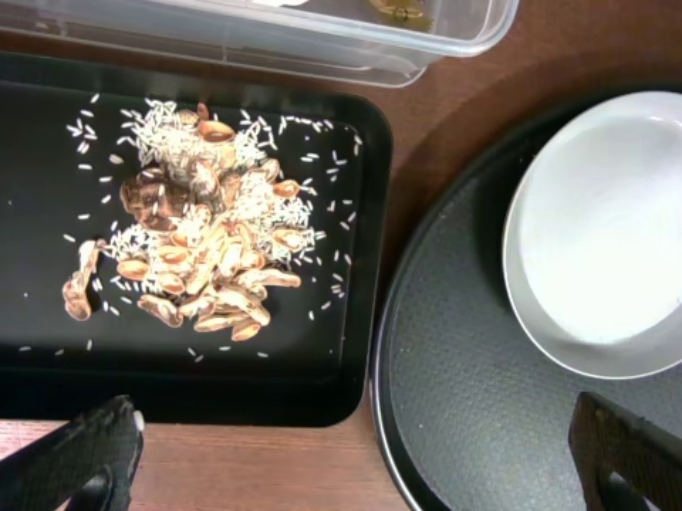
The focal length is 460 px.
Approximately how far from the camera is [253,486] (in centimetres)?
31.3

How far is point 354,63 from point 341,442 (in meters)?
0.242

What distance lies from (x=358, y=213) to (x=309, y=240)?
35 mm

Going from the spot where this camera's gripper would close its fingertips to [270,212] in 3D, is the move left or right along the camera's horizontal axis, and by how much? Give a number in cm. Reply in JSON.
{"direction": "left", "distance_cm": 4.4}

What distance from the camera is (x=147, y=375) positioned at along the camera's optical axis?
11.39 inches

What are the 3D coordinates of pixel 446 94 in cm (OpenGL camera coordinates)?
(6.6, 10.0, -28.3)

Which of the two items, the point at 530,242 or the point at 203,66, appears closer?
the point at 203,66

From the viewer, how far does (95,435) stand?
0.081 meters

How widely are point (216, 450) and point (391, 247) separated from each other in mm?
176

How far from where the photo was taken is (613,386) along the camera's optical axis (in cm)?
32.8

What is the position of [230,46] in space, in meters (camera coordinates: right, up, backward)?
(-0.060, 0.115, -0.255)

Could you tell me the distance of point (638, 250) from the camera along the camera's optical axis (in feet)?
1.015

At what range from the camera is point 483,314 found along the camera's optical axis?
0.307 m

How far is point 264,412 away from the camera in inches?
10.87

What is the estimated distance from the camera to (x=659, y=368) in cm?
30.5

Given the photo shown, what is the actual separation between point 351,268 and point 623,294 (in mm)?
193

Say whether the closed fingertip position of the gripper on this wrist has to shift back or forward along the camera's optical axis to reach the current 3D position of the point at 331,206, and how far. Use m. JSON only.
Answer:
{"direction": "forward", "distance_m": 0.189}

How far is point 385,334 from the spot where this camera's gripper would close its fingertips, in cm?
19.9

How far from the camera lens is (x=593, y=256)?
0.307 metres

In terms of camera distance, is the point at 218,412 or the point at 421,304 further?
the point at 421,304

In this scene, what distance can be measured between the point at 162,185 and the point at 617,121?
0.916 feet

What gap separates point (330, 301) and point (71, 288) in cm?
15.2

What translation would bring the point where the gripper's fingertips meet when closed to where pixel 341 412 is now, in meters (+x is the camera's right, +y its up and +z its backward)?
(-0.002, -0.060, -0.180)

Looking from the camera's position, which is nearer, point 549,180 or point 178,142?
point 178,142

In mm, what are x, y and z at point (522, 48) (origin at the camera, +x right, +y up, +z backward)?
(114, 130, -283)
